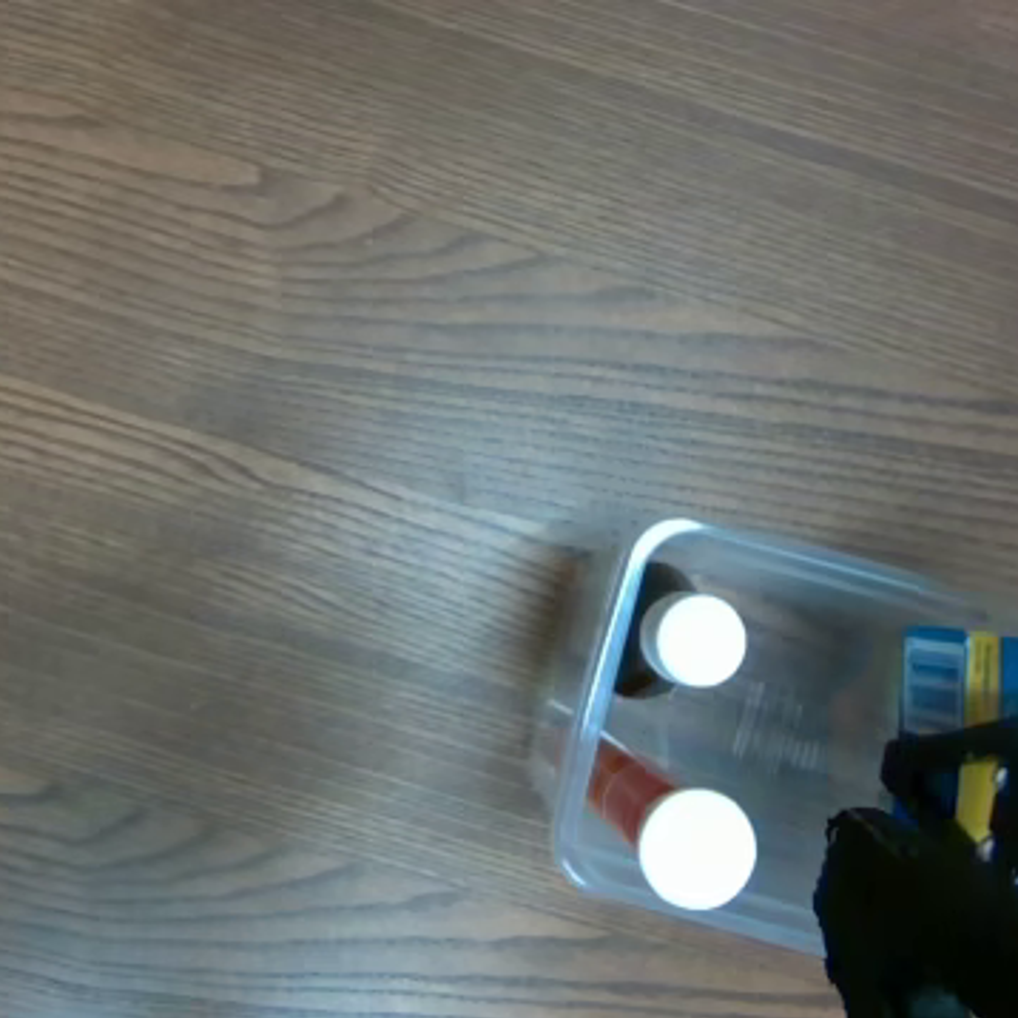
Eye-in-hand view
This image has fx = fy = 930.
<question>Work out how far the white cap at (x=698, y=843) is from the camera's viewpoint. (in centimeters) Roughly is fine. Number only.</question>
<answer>27</answer>
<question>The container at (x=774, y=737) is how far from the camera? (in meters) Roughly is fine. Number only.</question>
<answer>0.41</answer>
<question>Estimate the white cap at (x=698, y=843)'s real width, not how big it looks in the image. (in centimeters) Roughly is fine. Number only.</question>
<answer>3</answer>
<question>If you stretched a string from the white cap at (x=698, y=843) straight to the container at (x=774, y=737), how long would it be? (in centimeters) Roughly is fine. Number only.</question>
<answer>17</answer>
